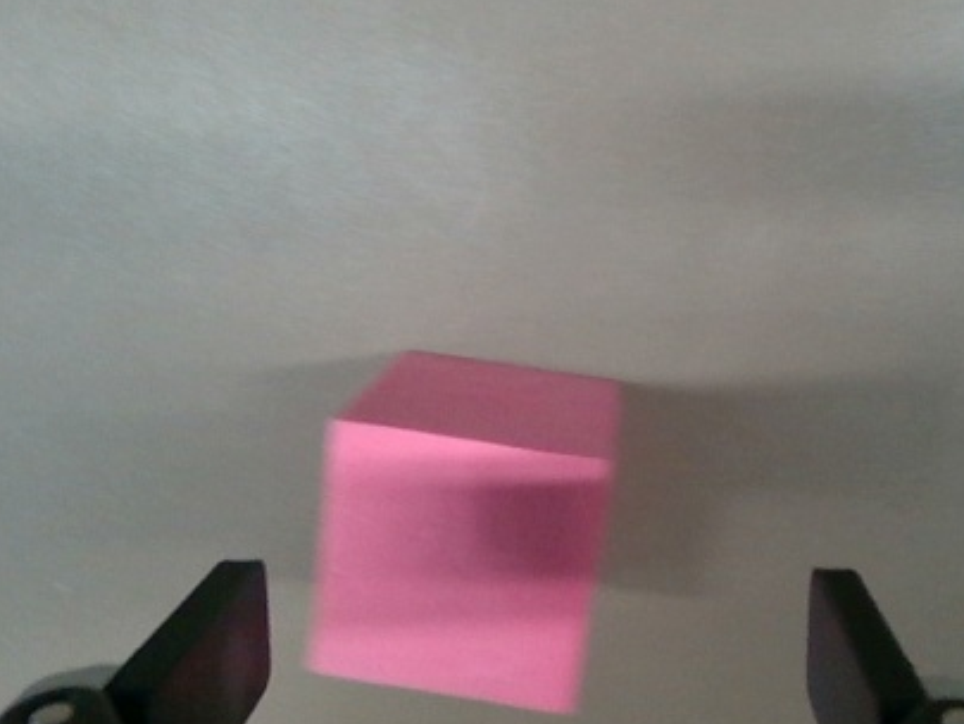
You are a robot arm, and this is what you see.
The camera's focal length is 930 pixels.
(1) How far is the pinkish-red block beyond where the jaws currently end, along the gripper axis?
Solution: around 34mm
